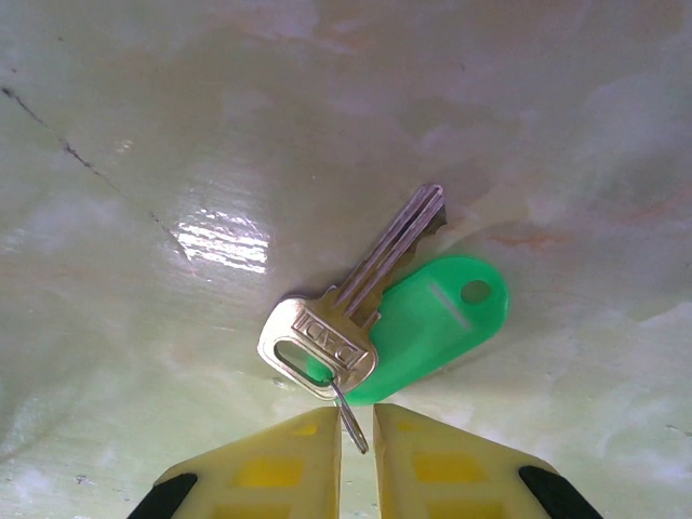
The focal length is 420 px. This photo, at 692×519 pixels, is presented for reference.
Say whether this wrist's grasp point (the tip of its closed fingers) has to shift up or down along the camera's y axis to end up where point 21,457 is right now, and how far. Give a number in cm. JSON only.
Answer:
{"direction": "down", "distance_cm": 2.0}

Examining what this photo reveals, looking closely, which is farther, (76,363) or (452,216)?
(76,363)

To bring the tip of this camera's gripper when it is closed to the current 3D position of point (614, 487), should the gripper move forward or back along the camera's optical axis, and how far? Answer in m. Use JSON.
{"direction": "forward", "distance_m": 0.024}

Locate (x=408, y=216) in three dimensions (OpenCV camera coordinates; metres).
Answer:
(0.011, -0.008, 0.081)

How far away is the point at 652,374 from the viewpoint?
0.319 feet

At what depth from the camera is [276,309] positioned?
9.1cm

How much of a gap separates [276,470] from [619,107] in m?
0.09

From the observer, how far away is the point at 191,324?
0.10 m

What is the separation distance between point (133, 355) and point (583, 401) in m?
0.11

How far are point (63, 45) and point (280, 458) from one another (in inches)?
3.08

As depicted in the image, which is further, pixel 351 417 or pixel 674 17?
pixel 351 417

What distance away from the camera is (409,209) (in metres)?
0.08

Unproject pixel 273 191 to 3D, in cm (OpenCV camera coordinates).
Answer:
(-1.4, -1.3, 8.0)

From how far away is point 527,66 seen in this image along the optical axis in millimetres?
68

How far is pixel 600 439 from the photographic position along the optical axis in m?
0.11

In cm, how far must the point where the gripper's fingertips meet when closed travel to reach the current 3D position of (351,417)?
0.5

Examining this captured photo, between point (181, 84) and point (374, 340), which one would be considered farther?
point (374, 340)

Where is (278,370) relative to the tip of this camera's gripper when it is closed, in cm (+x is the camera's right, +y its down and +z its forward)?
(-1.9, -1.0, 0.8)

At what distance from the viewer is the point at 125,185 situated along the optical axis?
81 millimetres

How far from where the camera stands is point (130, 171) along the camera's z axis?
0.08 meters

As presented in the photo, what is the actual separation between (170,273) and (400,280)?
0.160ft

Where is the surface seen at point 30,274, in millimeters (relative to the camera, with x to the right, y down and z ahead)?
(-69, 3, 91)

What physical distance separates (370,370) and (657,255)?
2.48 inches

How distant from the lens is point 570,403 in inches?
4.03

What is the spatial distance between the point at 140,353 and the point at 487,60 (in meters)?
0.10
